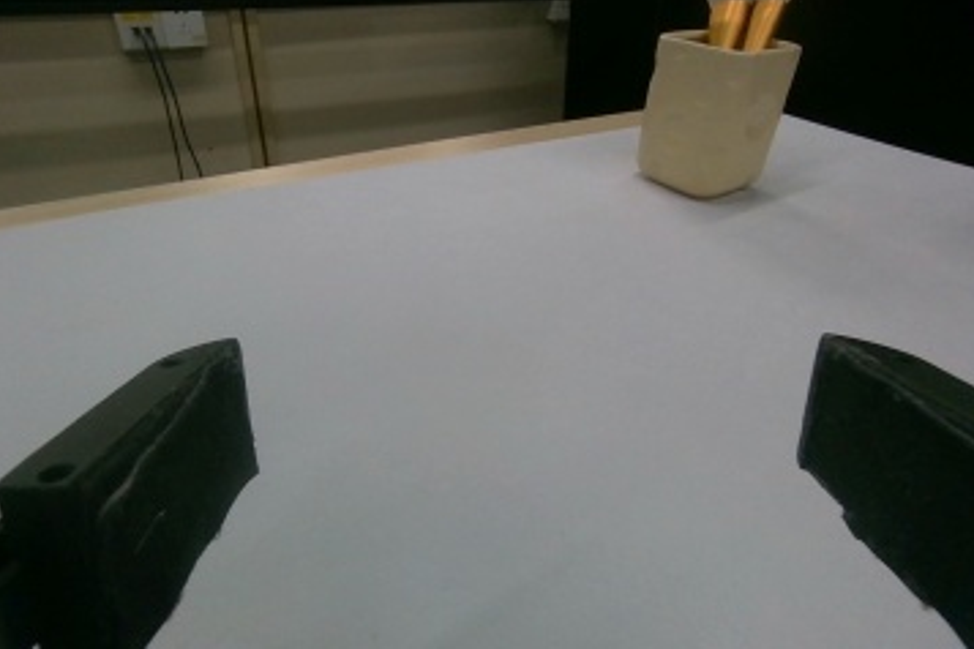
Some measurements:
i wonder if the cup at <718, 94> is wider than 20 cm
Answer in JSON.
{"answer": false}
